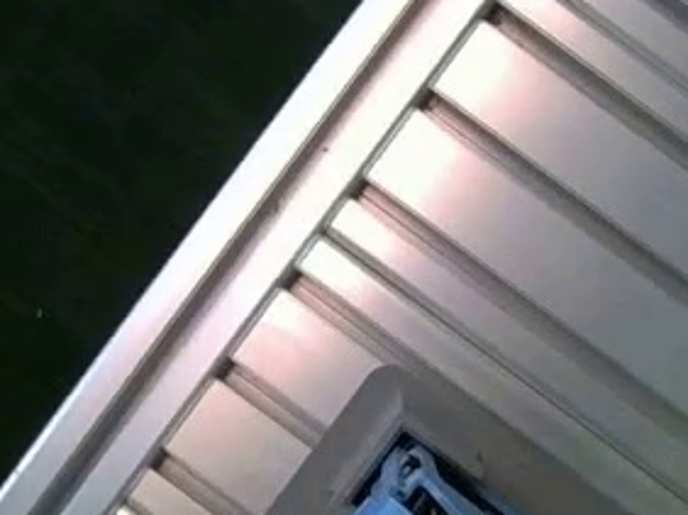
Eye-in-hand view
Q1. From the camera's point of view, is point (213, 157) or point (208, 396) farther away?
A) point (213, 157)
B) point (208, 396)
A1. A

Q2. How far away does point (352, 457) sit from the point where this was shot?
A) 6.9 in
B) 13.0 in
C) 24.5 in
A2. B

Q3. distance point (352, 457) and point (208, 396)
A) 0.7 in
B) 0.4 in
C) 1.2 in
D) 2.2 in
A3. D

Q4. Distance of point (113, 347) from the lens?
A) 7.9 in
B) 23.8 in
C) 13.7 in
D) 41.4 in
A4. C

